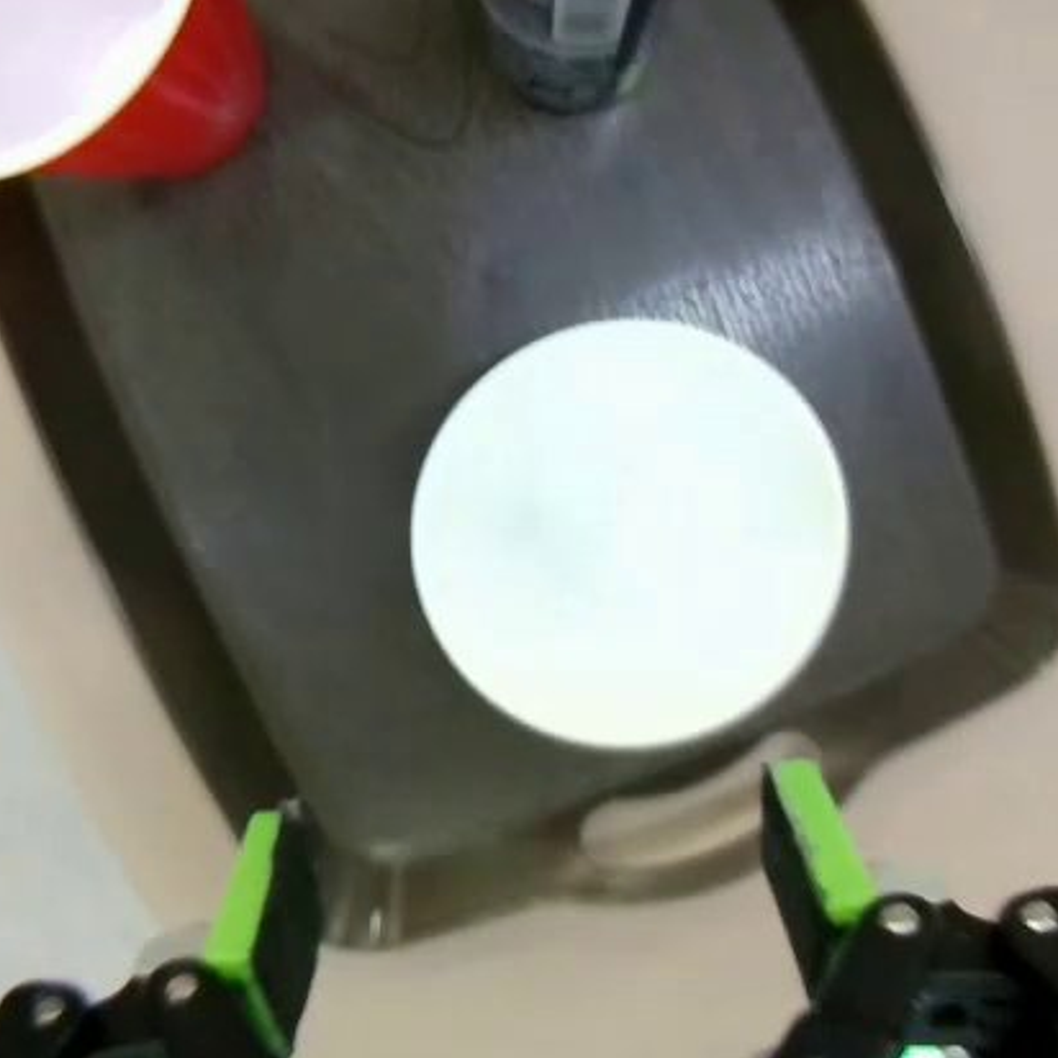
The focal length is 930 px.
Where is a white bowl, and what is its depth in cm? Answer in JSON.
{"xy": [627, 530], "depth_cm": 23.7}
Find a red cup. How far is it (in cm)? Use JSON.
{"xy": [44, 8], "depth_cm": 21.0}
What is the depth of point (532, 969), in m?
0.311
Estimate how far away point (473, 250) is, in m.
0.281
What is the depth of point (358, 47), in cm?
27.5
